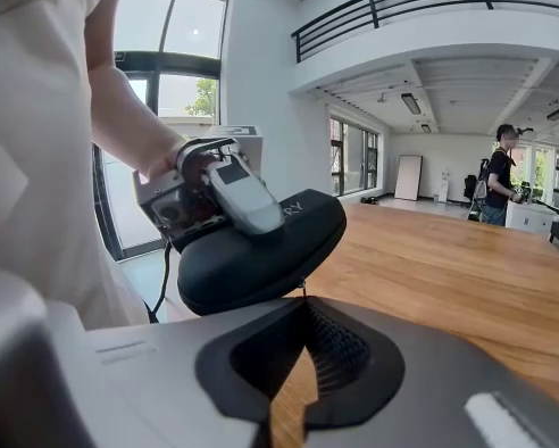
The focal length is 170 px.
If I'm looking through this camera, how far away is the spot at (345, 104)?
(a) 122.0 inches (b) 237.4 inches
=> (a)
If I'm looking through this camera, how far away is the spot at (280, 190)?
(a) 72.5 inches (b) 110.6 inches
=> (b)
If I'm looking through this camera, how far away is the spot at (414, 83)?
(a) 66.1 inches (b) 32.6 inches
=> (a)
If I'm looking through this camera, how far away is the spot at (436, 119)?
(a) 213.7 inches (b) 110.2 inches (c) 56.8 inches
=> (b)
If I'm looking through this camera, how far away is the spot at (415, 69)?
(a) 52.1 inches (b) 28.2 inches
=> (a)
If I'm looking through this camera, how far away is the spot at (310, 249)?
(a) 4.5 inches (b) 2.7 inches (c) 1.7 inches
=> (a)
